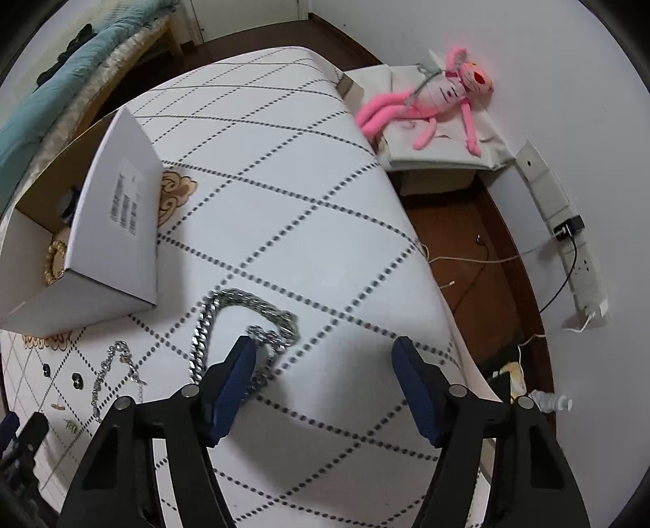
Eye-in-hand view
Query: what depth is the point at column 321, row 267 at
Result: About 5.3 inches.
Query: how far is it the point at column 271, row 467 to the point at column 249, row 412
Result: About 1.4 inches.
Query: depth from camera for the point at column 113, row 226
Result: About 3.7 inches.
Query: Estimate the distance between the camera and the point at column 224, row 121.
Result: About 6.9 inches.
Query: What's the camera depth reading for the point at column 221, row 464?
Result: About 4.0 inches.
Query: So how far away from us is the point at column 271, row 467 in this picture?
Result: About 4.1 inches.
Query: I'd like the distance from the camera to the point at column 110, row 267.
Result: About 3.5 inches.
